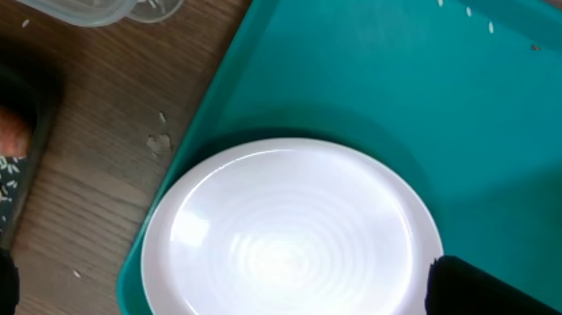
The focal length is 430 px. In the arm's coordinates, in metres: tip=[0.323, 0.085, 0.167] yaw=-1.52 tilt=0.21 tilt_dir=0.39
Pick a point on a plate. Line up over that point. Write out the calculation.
Plate: at (292, 245)
Going straight down, the gripper lands at: (243, 102)
Gap right in the image: about 0.034 m
Gap up in the image: about -0.096 m
Image right, in the arm's axes = (cos(yaw), sin(yaw)) = (cos(-1.52), sin(-1.52)) = (0.051, -0.999)
Image up, in the arm's axes = (-sin(yaw), cos(yaw)) = (0.999, 0.051)
Move = gap right * image right + gap up * image up = 0.034 * (0.051, -0.999) + (-0.096) * (0.999, 0.051) = (-0.094, -0.039) m
New position = tip + move = (0.323, 0.085) + (-0.094, -0.039) = (0.229, 0.046) m
Length of the move = sqrt((-0.094)^2 + (-0.039)^2) = 0.102 m
Lined up before the move (within 0.02 m)? 0.102 >= 0.02, so no
